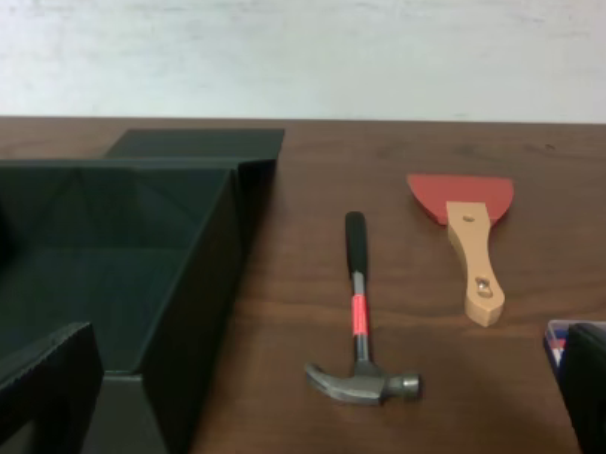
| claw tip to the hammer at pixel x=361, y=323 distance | 225 millimetres. |
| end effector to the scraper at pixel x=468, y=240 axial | 249 millimetres. |
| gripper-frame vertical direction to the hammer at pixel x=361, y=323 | Down. |
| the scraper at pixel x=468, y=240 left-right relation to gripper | Right. |
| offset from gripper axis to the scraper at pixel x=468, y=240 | Right by 107 millimetres, down by 120 millimetres. |
